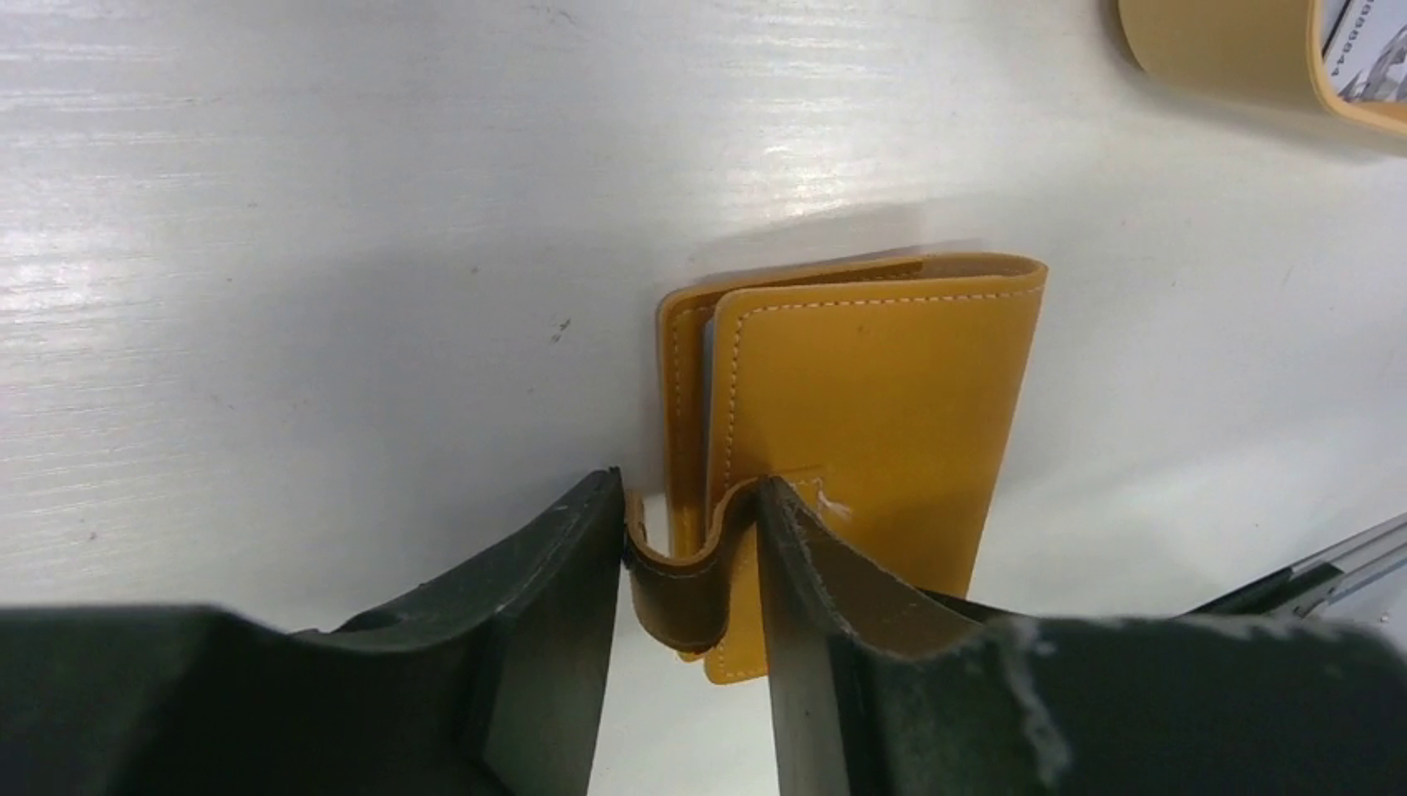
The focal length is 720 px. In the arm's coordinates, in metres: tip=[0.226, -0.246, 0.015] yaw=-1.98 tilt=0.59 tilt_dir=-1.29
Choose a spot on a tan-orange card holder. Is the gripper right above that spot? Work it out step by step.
Tan-orange card holder: at (881, 415)
Going straight down, the gripper lands at: (690, 486)
Offset right in the image ≈ 0.040 m
Offset up in the image ≈ 0.012 m
Image right, in the arm's axes = (cos(yaw), sin(yaw)) = (cos(-1.98), sin(-1.98)) = (-0.398, -0.917)
Image up, in the arm's axes = (-sin(yaw), cos(yaw)) = (0.917, -0.398)
Move = offset right × image right + offset up × image up = 0.040 × (-0.398, -0.917) + 0.012 × (0.917, -0.398) = (-0.005, -0.041) m
Target = tip + move = (0.226, -0.246) + (-0.005, -0.041) = (0.221, -0.287) m
Distance to move = √((-0.005)² + (-0.041)²) = 0.041 m
Lined up (within 0.02 m)? 0.041 ≥ 0.02, so no
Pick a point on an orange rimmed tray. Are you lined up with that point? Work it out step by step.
Orange rimmed tray: at (1218, 50)
Going straight down, the gripper lands at: (690, 486)
Offset right in the image ≈ 0.104 m
Offset up in the image ≈ 0.079 m
Image right, in the arm's axes = (cos(yaw), sin(yaw)) = (cos(-1.98), sin(-1.98)) = (-0.398, -0.917)
Image up, in the arm's axes = (-sin(yaw), cos(yaw)) = (0.917, -0.398)
Move = offset right × image right + offset up × image up = 0.104 × (-0.398, -0.917) + 0.079 × (0.917, -0.398) = (0.031, -0.127) m
Target = tip + move = (0.226, -0.246) + (0.031, -0.127) = (0.257, -0.373) m
Distance to move = √(0.031² + (-0.127)²) = 0.131 m
Lined up (within 0.02 m)? 0.131 ≥ 0.02, so no
